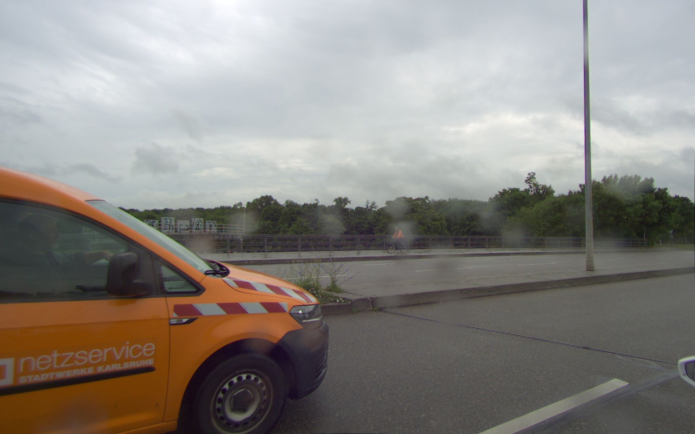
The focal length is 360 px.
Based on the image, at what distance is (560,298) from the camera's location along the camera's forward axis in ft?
22.7

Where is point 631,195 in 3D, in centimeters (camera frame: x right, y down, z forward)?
(3474, -291, 4399)

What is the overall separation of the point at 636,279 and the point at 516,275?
3.95m

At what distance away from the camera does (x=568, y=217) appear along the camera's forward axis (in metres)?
51.7

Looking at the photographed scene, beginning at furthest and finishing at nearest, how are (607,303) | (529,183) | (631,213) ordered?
(529,183), (631,213), (607,303)

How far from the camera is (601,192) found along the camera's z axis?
145 ft

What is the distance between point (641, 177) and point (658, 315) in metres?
58.0

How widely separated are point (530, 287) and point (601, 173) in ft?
182

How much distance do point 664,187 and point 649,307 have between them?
187ft

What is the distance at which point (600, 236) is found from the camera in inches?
1739

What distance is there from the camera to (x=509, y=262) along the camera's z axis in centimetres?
1542

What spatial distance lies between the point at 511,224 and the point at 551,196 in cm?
1609

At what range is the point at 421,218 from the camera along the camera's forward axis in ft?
258

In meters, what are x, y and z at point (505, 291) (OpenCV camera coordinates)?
(3.29, 1.46, 7.52)

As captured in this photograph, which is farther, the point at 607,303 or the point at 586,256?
the point at 586,256

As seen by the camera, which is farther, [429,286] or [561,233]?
[561,233]

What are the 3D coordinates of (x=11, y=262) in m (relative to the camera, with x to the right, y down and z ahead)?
(-2.39, 0.29, 2.52)

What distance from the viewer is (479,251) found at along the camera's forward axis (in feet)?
83.1

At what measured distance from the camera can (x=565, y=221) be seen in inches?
1742

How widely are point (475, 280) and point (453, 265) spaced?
614 cm

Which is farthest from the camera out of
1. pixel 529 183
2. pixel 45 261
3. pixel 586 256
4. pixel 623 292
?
pixel 529 183

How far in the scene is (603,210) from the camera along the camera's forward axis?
43516 mm

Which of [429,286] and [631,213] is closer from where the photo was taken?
[429,286]
